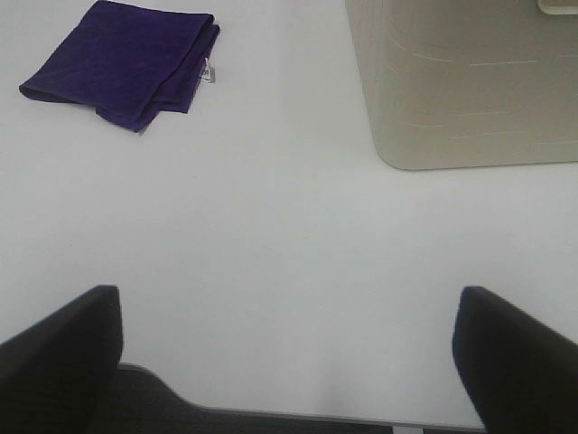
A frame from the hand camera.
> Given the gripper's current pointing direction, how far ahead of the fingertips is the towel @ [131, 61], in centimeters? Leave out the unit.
40.2
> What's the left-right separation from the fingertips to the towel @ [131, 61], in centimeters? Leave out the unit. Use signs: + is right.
-15.8
